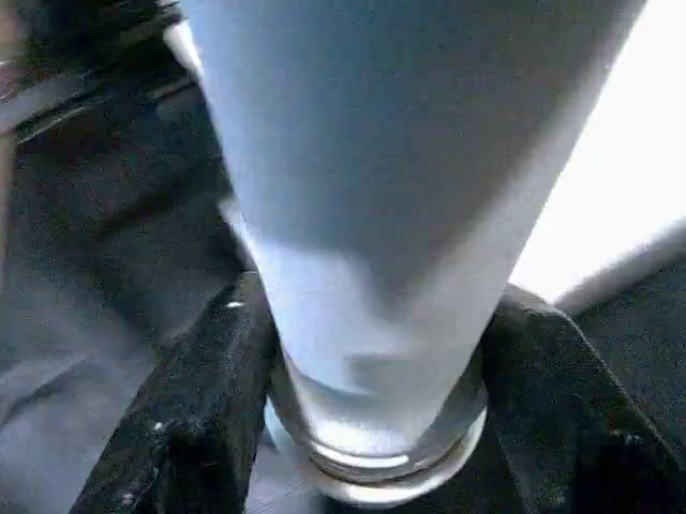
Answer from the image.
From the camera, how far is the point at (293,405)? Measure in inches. About 3.6in
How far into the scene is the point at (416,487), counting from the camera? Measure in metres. About 0.094m
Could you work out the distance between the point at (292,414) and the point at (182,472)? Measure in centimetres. About 3.5cm
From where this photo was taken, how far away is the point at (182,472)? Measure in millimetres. About 58mm
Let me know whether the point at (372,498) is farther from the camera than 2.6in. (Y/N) Y
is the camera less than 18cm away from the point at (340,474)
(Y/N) Y
